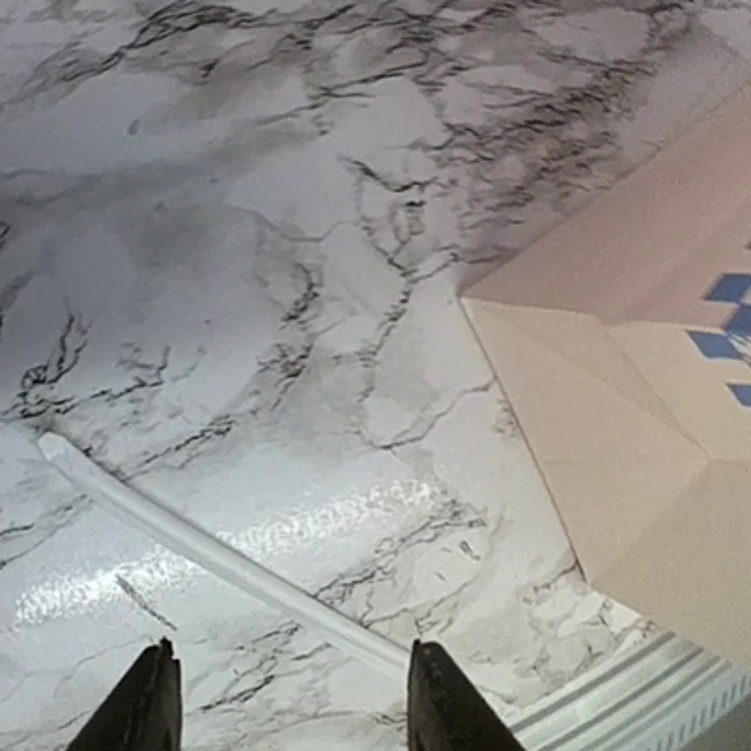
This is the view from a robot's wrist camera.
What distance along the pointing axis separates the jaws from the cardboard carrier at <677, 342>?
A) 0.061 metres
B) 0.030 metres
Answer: A) 0.061 metres
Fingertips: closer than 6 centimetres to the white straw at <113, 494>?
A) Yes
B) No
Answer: B) No
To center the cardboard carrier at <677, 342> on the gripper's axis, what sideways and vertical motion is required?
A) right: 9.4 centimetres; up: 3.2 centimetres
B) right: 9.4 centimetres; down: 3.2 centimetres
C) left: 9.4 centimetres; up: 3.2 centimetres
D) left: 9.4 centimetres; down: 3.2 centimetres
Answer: A) right: 9.4 centimetres; up: 3.2 centimetres
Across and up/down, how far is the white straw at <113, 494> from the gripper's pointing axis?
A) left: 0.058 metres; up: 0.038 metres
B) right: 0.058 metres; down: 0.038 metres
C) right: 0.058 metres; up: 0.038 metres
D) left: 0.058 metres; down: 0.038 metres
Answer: D) left: 0.058 metres; down: 0.038 metres
